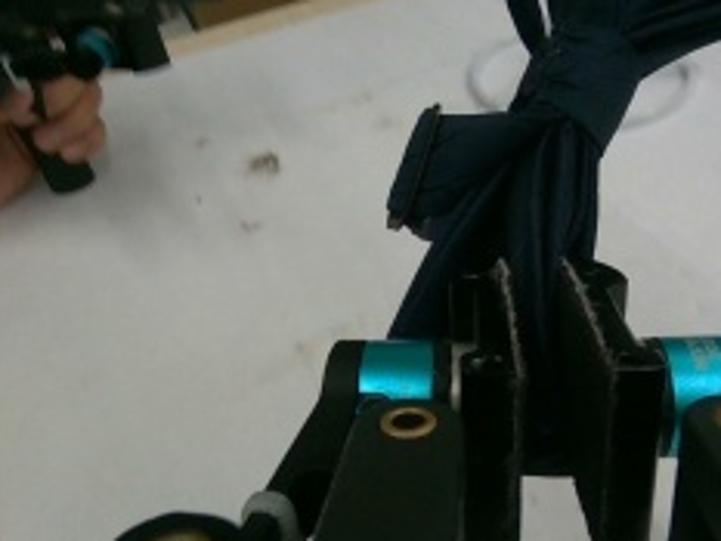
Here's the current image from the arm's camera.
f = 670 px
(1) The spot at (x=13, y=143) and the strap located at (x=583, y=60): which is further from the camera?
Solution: The spot at (x=13, y=143).
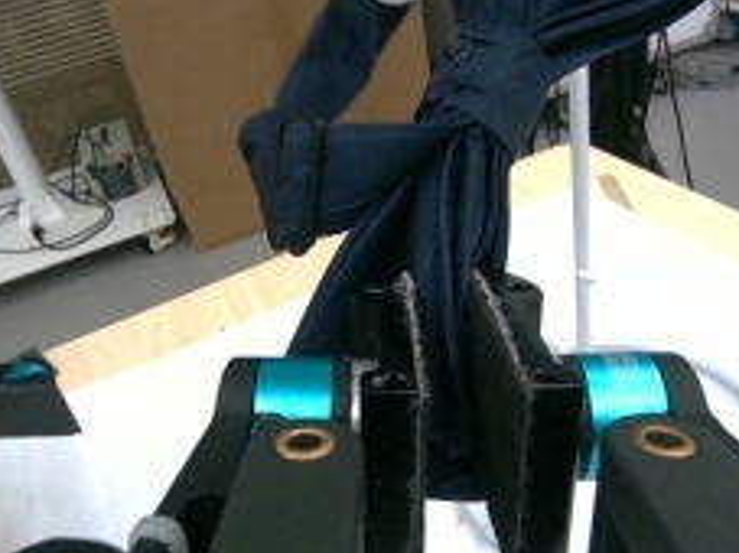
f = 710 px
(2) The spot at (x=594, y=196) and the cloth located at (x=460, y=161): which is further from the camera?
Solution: The spot at (x=594, y=196).
